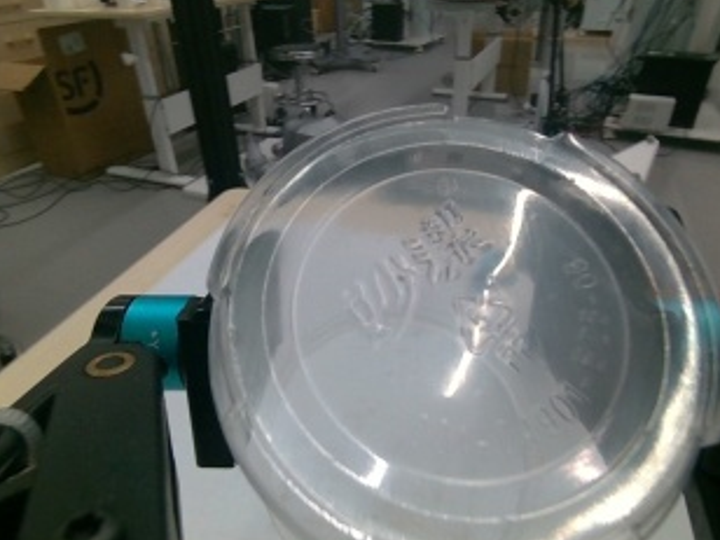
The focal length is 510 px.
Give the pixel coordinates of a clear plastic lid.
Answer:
[473,326]

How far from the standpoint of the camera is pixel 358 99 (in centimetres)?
333.4

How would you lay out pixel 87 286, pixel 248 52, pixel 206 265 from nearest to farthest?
pixel 206 265 → pixel 87 286 → pixel 248 52

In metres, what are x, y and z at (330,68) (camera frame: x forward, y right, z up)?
(4.074, -0.236, 1.621)

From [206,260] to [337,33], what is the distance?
13.756 feet

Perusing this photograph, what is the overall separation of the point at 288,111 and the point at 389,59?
1817 millimetres

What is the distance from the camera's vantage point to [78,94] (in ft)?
7.236

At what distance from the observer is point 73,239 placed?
1937 millimetres

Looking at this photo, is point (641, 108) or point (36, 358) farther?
point (641, 108)

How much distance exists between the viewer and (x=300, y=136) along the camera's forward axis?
2126mm

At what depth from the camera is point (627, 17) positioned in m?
2.883

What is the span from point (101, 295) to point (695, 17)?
3.291m

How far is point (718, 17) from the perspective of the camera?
8.684ft

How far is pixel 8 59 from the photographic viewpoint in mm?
2298

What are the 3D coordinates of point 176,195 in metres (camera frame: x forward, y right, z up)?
(2.254, -0.815, 0.333)

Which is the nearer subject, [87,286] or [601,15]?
[87,286]

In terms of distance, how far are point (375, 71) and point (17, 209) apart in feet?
8.991

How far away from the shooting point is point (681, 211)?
208.4cm
